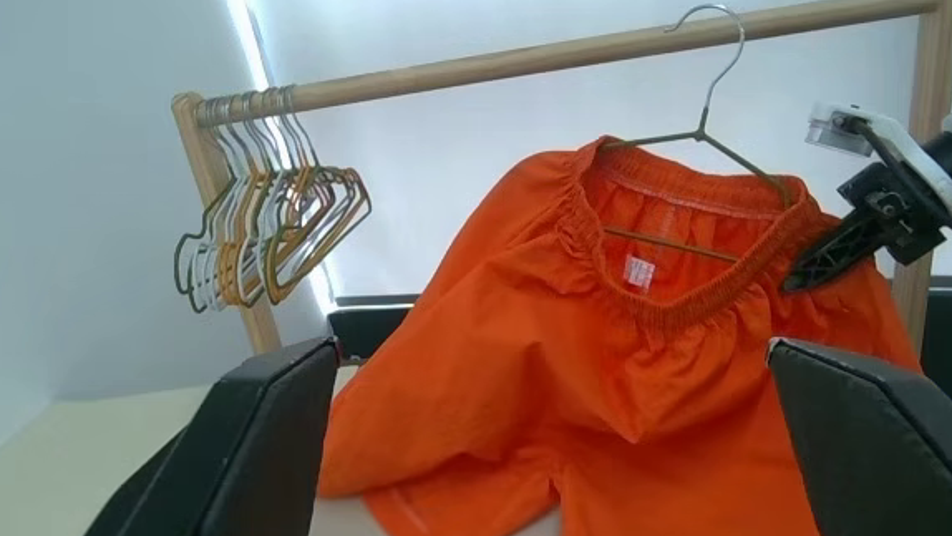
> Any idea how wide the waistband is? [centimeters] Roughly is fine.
15 cm
